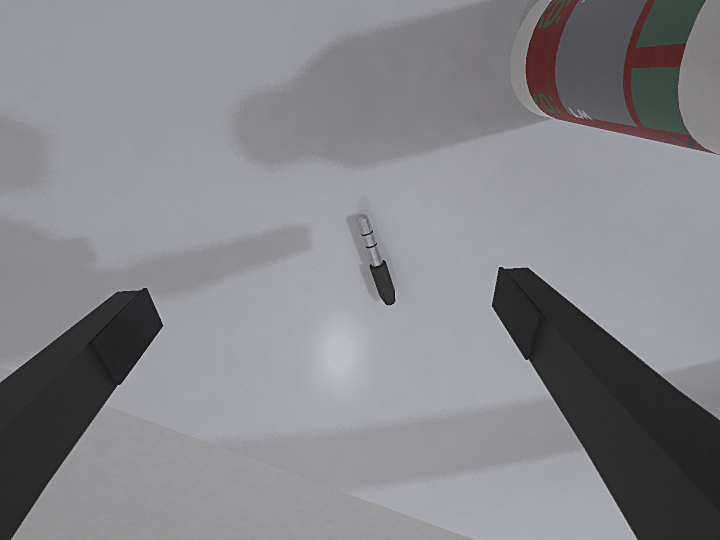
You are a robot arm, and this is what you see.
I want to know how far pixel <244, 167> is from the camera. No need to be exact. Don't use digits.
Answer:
sixteen centimetres
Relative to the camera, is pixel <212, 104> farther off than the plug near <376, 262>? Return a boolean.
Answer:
false
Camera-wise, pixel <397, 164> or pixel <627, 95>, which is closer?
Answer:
pixel <627, 95>
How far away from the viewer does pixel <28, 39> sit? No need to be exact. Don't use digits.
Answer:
thirteen centimetres
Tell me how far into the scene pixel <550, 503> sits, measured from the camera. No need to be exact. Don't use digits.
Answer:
thirty-four centimetres
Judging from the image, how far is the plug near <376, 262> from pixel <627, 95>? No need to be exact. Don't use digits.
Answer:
twelve centimetres
